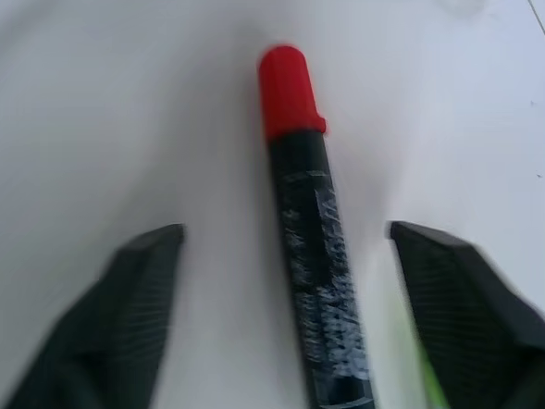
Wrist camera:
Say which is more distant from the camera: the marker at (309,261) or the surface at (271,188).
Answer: the surface at (271,188)
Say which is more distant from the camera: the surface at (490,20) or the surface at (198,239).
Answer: the surface at (490,20)
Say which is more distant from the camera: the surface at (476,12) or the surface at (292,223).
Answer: the surface at (476,12)
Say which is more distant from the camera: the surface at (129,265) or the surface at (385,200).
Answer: the surface at (385,200)
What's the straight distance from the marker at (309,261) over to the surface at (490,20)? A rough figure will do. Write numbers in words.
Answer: seventeen centimetres
